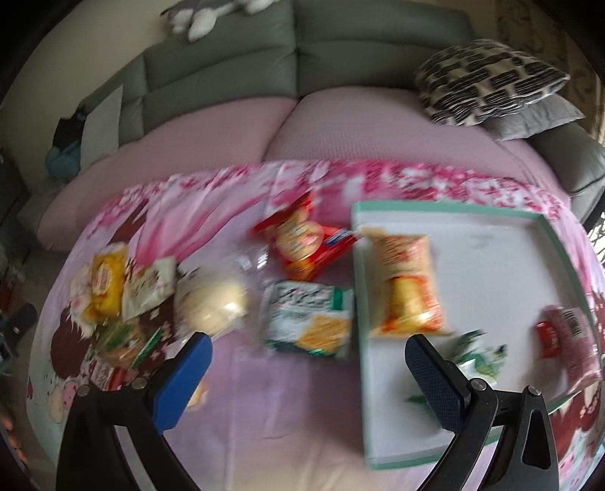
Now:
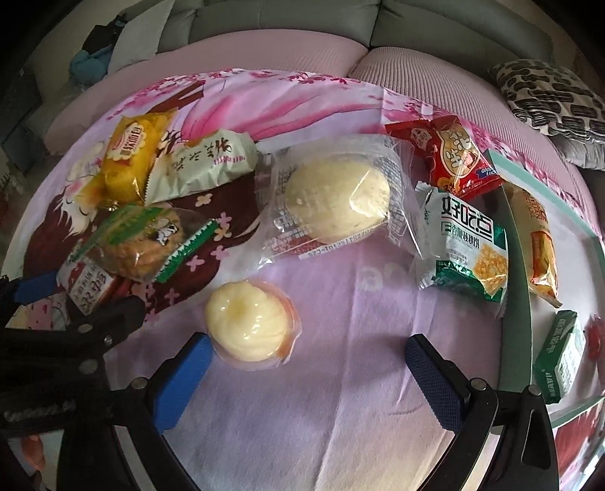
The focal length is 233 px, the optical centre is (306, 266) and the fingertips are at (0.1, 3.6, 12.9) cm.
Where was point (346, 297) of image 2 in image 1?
[228, 367]
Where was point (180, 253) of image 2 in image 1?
[143, 351]
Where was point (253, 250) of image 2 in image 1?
[180, 344]
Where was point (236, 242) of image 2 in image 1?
[173, 340]
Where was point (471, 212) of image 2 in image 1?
[303, 291]
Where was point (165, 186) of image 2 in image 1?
[131, 307]
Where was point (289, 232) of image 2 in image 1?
[189, 334]
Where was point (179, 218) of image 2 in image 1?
[139, 331]
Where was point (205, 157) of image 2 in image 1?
[148, 286]
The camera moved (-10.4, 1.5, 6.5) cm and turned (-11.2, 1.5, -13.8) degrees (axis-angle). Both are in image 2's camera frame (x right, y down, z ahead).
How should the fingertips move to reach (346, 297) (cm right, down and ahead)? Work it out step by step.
In image 1: (228, 367)
Lens distortion: too large to triangulate
Estimated depth ≈ 11.9 cm
Right of the camera = (x - centre x) × depth / focal length = (346 - 306) × 11.9 / 233 = 2.0 cm
Down from the camera = (y - centre y) × depth / focal length = (297 - 266) × 11.9 / 233 = 1.6 cm
Offset = (right, down, depth) - fingertips = (2.0, 1.6, 11.9) - (0.1, 3.6, 12.9) = (1.9, -2.0, -1.0) cm
Would closing now pinch that exact spot? no
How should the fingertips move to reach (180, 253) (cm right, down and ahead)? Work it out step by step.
In image 1: (143, 351)
Lens distortion: too large to triangulate
Estimated depth ≈ 11.1 cm
Right of the camera ≈ -6.7 cm
Down from the camera ≈ -0.7 cm
Offset = (right, down, depth) - fingertips = (-6.7, -0.7, 11.1) - (0.1, 3.6, 12.9) = (-6.8, -4.3, -1.8) cm
Would closing now pinch that exact spot? no
